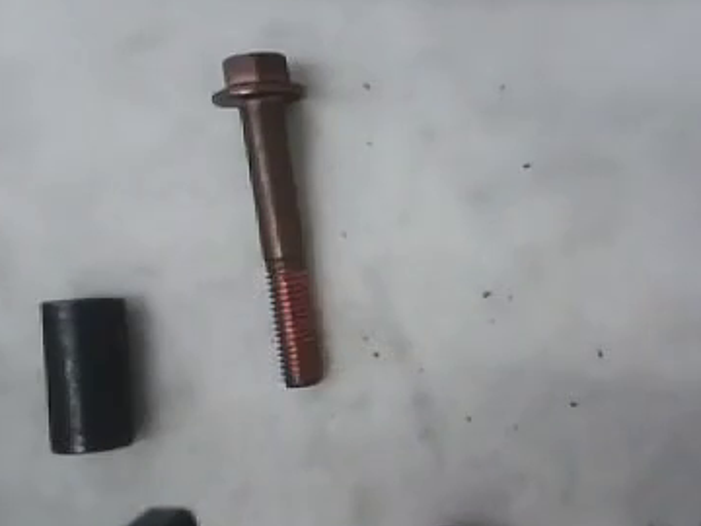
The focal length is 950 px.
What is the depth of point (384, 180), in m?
0.224
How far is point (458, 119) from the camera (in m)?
0.222
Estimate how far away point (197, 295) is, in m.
0.227
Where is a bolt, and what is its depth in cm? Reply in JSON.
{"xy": [258, 88], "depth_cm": 20.9}
